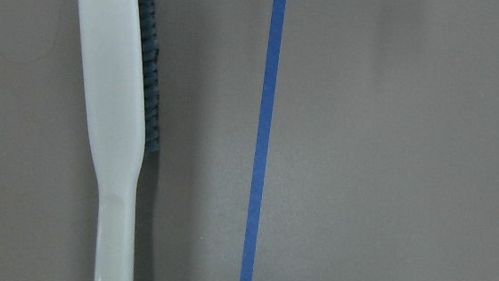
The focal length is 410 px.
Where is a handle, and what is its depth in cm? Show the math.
Position in the image: (116, 226)
Edge pixels: (97, 252), (133, 253)
Apparent size = √((133 - 97)² + (253 - 252)²) = 36 px
Physical size ≈ 2.3 cm
Distance = focal length × physical size / apparent size = 410 × 2.3 / 36 = 26.2 cm
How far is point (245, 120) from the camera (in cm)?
33.1
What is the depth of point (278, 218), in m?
0.341
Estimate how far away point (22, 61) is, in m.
0.322
